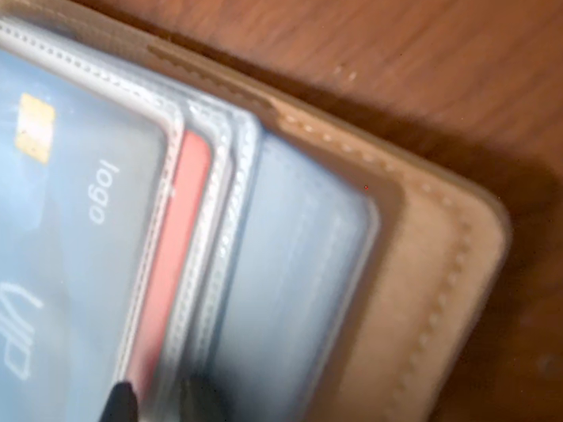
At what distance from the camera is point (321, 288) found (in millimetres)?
84

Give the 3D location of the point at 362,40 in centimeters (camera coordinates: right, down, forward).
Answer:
(1.1, -2.3, 7.7)

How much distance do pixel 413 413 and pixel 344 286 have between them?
0.02 m

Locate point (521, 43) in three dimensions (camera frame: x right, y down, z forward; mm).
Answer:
(28, -19, 70)

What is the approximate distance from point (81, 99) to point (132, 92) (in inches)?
0.45

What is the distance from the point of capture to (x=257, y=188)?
84 millimetres

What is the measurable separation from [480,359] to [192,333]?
4.3 centimetres

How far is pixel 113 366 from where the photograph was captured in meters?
0.10

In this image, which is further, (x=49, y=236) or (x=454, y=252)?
(x=49, y=236)

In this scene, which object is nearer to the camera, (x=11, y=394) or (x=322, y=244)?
(x=322, y=244)

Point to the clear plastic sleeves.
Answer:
(310, 269)

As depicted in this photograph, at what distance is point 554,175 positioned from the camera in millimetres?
73

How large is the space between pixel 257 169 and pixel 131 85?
26 mm

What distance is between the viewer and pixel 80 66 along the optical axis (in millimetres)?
91

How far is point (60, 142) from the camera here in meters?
0.10

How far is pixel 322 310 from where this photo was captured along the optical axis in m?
0.09

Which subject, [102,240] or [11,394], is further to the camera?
[11,394]

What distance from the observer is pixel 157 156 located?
89mm
